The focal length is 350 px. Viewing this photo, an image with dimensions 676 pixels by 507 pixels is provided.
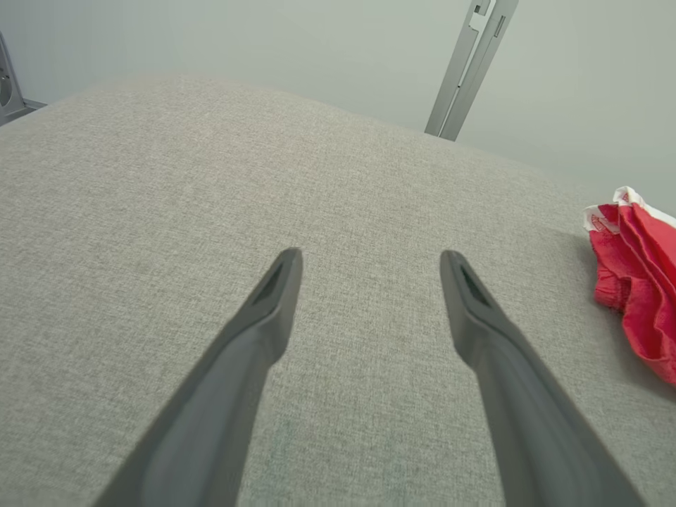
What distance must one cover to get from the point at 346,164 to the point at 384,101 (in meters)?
0.475

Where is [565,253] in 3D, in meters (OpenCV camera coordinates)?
(0.194, 0.000, 0.278)

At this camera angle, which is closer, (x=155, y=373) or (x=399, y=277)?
(x=155, y=373)

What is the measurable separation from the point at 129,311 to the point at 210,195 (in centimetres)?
10.1

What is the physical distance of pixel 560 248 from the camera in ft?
0.927

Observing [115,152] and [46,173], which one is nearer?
[46,173]

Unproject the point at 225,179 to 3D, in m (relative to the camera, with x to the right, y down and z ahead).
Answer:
(-0.085, -0.057, 0.265)

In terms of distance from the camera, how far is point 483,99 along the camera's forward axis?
2.192 feet

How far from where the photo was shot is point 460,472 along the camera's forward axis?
0.158 meters

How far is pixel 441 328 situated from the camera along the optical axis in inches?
8.03

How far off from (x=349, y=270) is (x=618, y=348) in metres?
0.188

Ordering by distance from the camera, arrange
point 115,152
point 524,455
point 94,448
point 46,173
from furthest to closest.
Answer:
point 115,152
point 46,173
point 94,448
point 524,455

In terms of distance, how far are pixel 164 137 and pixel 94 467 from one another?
248 mm

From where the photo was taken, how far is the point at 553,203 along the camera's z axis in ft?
1.126

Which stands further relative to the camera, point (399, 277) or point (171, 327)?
point (399, 277)

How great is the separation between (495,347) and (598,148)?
839mm

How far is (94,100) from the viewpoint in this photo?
1.134ft

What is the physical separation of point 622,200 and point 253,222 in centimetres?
28.3

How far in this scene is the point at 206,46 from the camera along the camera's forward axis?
2.348 feet

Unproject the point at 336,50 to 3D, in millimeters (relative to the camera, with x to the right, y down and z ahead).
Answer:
(-1, -407, 668)

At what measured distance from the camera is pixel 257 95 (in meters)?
0.409

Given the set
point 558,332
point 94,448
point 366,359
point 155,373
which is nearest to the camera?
point 94,448

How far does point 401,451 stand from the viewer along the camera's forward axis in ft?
0.524
